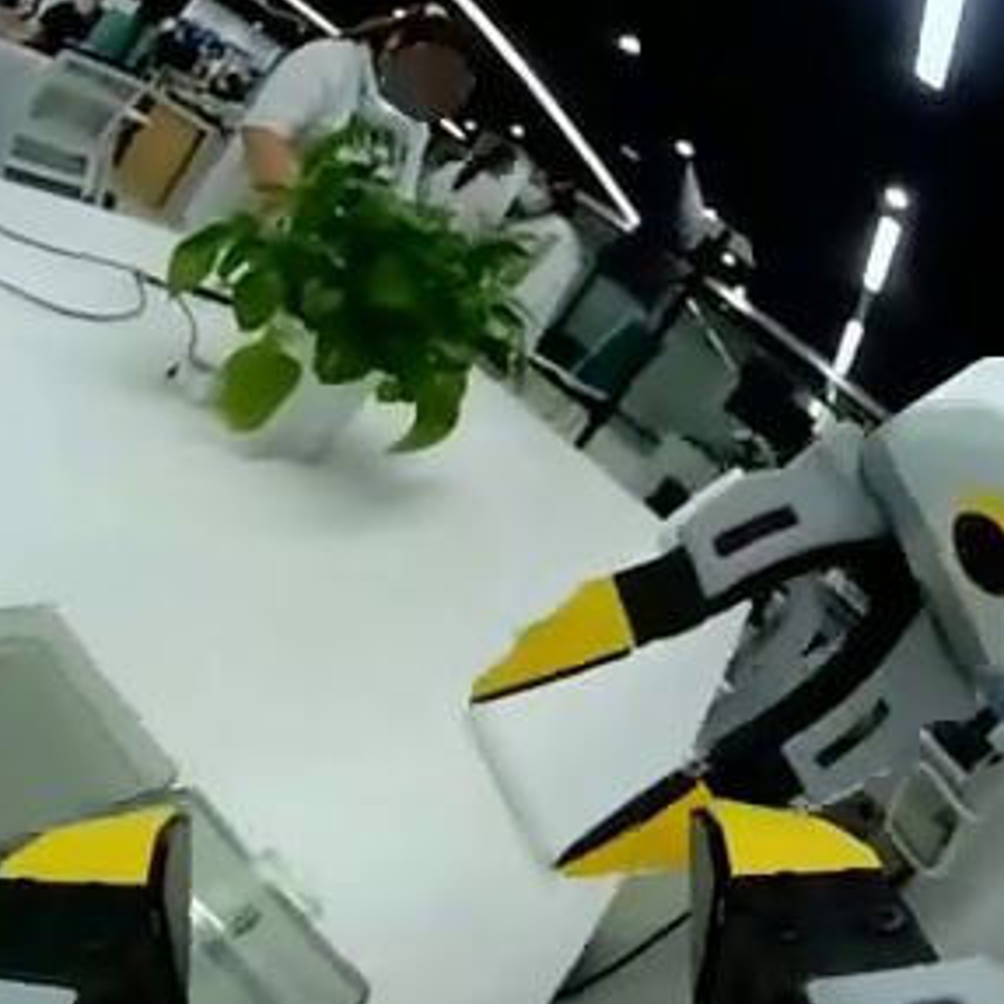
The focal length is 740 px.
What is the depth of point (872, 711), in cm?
17.1
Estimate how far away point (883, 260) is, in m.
4.04
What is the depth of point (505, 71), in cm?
475.8
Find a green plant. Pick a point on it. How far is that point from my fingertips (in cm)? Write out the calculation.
Where the fingertips would meet: at (452, 838), depth: about 11.6 cm
Green plant: at (351, 285), depth: about 63.0 cm
Forward = object depth - fingertip depth = 63.0 - 11.6 = 51.4 cm
Right of the fingertips: about -7.4 cm
Down from the fingertips: about -24.3 cm
Total distance = sqrt(forward^2 + right^2 + down^2) = sqrt(51.4^2 + (-7.4)^2 + (-24.3)^2) = 57.3 cm
